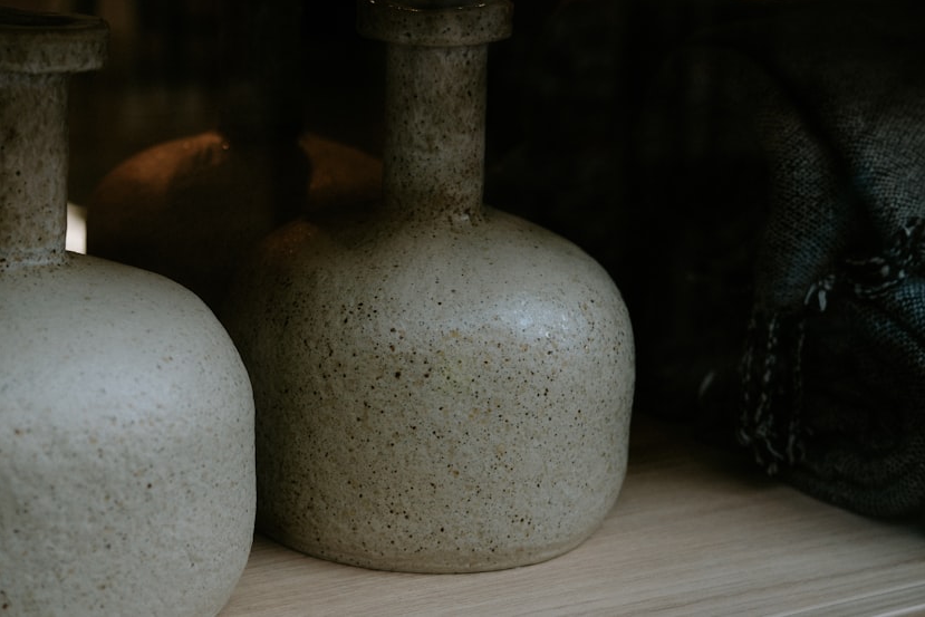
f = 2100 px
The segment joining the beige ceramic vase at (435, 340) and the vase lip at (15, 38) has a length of 198 millimetres.
